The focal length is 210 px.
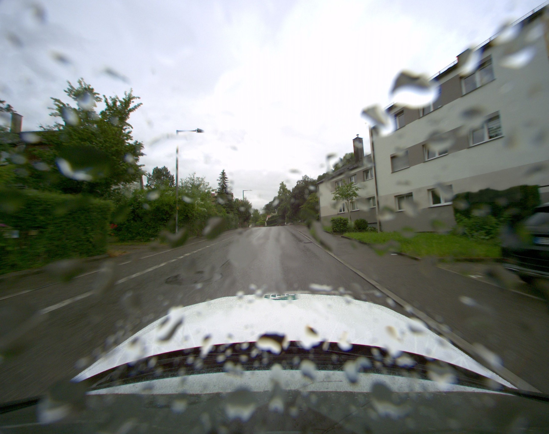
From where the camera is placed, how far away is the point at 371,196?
19.9 m

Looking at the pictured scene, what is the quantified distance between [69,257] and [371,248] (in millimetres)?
10991

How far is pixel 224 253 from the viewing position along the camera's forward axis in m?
9.19

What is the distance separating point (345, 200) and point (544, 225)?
20.3 m

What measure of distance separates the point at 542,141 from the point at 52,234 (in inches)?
714

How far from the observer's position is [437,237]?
27.1 ft

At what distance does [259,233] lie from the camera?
69.0 feet

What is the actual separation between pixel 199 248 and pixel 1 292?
6.48 m

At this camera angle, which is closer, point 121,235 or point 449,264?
point 449,264

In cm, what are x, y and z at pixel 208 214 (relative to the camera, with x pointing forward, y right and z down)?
(2047, -696, -16)

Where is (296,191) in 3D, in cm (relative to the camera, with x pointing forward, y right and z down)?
(3972, 356, -469)

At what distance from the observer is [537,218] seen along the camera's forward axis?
3302 millimetres

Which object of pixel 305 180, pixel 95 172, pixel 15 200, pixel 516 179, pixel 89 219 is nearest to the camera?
pixel 15 200

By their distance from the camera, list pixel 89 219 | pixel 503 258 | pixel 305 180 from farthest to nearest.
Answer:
pixel 305 180, pixel 89 219, pixel 503 258

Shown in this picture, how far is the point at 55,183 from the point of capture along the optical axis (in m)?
13.1

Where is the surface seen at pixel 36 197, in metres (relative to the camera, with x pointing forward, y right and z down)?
(5.97, -7.02, -0.53)

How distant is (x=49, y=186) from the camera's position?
1198 centimetres

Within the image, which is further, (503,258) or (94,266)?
(94,266)

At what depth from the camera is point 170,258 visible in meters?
8.31

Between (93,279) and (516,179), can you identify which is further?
(516,179)

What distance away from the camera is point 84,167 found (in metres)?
12.7

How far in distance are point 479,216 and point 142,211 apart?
1781cm

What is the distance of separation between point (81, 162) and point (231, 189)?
2150 cm
